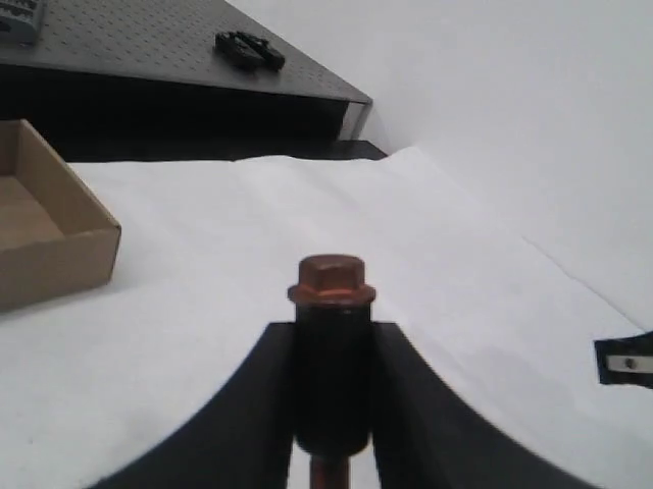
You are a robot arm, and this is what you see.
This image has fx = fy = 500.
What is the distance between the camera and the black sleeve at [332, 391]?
4.0 inches
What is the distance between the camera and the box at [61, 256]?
12.4 inches
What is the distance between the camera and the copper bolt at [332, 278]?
4.2 inches
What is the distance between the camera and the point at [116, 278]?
14.4 inches
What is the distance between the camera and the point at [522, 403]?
16.7 inches
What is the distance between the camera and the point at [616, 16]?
24.7 inches
